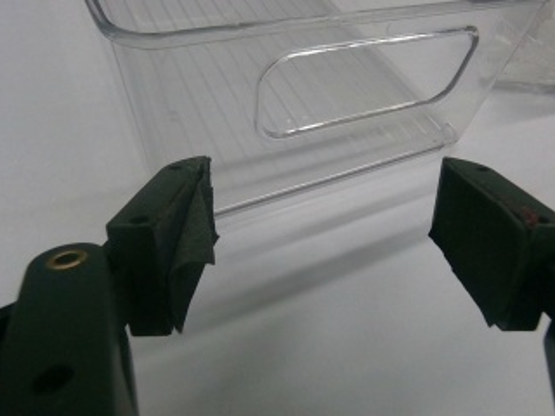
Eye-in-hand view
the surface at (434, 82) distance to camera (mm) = 226
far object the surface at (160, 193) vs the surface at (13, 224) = surface at (13, 224)
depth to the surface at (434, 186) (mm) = 177
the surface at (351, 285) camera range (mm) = 143
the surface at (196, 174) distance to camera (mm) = 97
